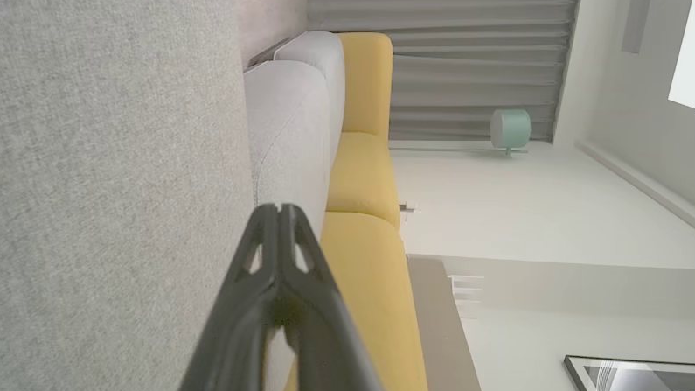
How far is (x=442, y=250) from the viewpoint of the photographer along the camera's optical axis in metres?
2.184

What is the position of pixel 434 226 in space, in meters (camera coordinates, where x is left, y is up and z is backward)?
(-0.451, -0.162, -2.407)

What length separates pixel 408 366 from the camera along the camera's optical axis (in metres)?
1.094

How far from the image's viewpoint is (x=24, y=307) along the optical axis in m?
0.124

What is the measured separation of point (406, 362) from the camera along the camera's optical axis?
3.618ft

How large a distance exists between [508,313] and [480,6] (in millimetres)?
2364

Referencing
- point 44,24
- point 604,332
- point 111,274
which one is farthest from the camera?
point 604,332

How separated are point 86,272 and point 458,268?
6.908 ft

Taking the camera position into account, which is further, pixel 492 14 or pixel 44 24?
pixel 492 14

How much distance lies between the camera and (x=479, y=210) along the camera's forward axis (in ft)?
8.591

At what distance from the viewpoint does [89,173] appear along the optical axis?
0.152m

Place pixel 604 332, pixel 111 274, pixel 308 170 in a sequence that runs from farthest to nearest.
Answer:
1. pixel 604 332
2. pixel 308 170
3. pixel 111 274

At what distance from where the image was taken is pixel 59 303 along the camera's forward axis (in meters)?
0.139

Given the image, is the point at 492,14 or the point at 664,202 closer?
the point at 664,202

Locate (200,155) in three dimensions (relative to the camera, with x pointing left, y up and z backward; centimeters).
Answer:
(9.1, 2.5, -25.7)

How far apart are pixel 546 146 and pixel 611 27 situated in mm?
967

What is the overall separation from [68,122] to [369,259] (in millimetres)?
1400

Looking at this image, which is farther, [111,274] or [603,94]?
[603,94]

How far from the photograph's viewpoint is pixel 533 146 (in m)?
3.782

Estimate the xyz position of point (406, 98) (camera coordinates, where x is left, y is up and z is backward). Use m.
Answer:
(-0.489, 0.822, -3.736)

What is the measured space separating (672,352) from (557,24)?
2.444 metres

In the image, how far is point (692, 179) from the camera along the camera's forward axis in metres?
2.688

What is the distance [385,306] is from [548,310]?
1.288 metres
